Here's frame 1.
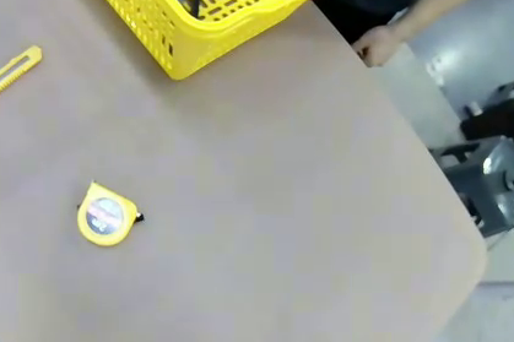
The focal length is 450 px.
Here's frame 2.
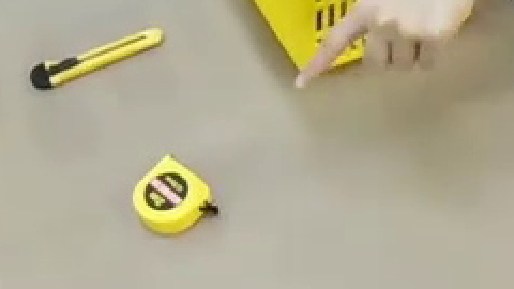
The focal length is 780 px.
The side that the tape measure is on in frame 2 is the left.
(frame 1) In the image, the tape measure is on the left.
